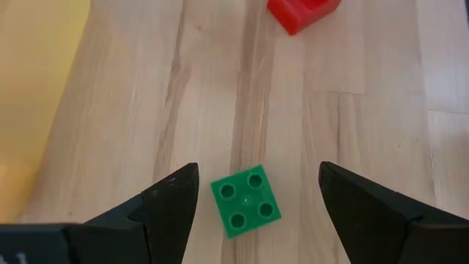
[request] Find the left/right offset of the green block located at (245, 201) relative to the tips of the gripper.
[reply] left 0.5 cm
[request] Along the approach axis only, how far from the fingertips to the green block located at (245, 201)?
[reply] 0.7 cm
